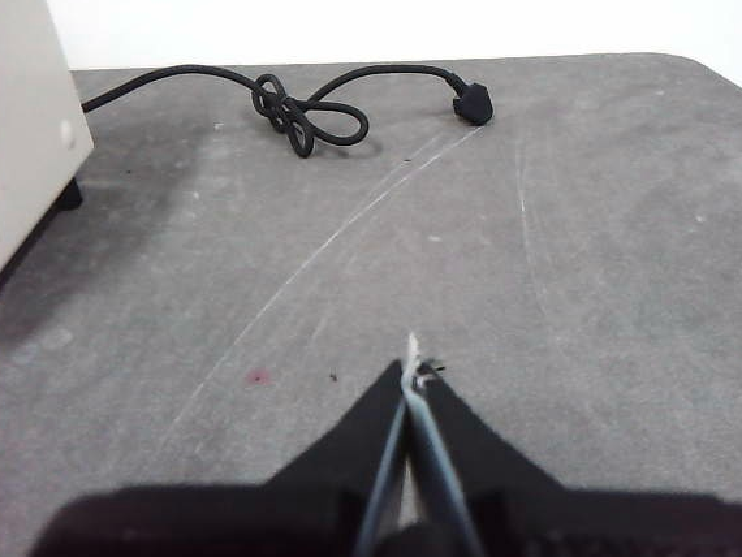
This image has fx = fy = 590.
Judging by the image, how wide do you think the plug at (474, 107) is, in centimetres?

3.5 cm wide.

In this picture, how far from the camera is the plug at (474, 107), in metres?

About 0.538 m from the camera.

